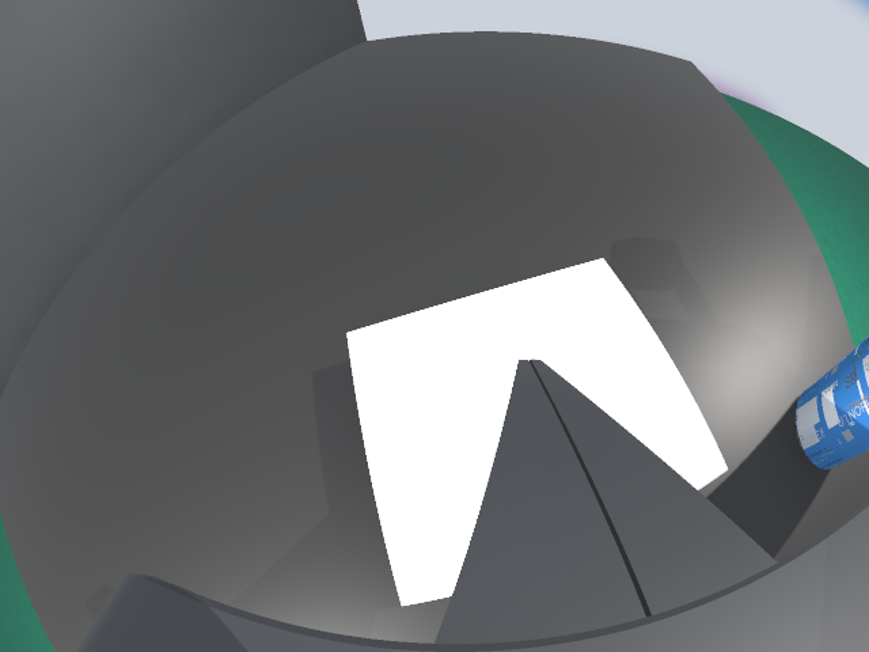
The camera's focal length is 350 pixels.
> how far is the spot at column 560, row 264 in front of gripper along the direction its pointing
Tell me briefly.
About 10.1 cm along the axis.
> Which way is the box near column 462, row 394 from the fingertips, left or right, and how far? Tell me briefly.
Probably 2.2 cm to the left.
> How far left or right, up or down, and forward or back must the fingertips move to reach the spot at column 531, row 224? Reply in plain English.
Looks like 3.0 cm to the right, 4.4 cm up and 13.3 cm forward.
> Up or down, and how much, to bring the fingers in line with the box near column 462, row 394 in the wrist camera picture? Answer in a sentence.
You need 2.0 cm down.
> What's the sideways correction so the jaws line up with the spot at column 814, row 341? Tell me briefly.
From here, 23.2 cm to the right.
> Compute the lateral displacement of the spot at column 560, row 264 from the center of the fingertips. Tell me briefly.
Just about 4.2 cm to the right.
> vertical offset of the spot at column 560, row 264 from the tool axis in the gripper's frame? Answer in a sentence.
That's 2.2 cm up, gripper frame.
